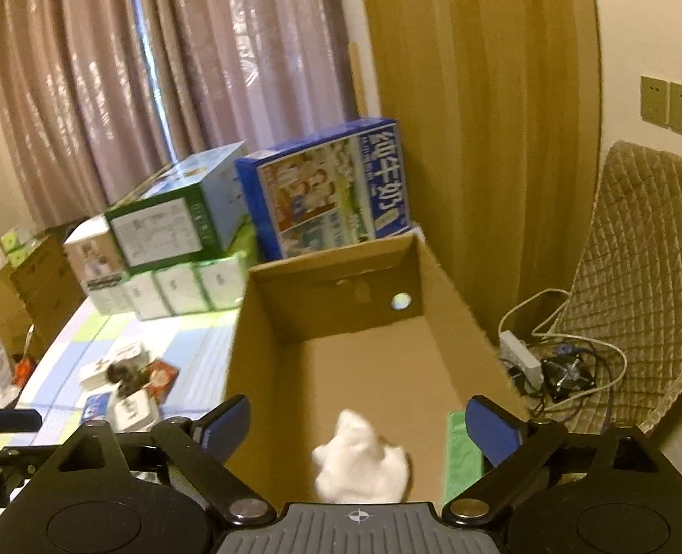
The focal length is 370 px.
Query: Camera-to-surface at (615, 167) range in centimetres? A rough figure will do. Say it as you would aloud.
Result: fifty-seven centimetres
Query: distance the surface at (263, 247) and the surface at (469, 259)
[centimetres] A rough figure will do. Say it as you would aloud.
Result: forty-seven centimetres
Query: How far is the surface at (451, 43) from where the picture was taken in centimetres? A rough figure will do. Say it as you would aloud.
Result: sixty centimetres
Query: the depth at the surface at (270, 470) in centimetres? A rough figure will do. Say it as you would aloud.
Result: thirty-three centimetres
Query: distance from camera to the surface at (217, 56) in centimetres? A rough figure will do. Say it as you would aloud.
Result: one hundred thirty centimetres
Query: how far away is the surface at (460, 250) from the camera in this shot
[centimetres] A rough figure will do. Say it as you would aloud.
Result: eighty-three centimetres
